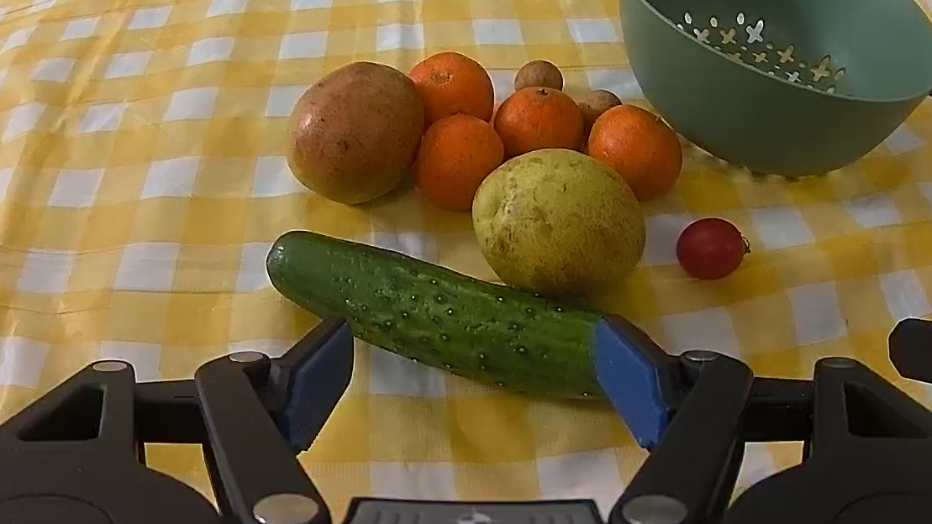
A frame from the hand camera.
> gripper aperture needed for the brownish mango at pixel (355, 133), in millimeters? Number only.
58
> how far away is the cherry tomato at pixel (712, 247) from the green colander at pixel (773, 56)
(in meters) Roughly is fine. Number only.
0.20
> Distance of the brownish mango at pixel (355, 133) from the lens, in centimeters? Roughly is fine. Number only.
26
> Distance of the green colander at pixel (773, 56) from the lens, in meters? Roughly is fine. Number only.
0.39
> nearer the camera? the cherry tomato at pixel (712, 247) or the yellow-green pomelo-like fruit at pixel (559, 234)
yellow-green pomelo-like fruit
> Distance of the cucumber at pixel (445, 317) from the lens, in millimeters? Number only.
221
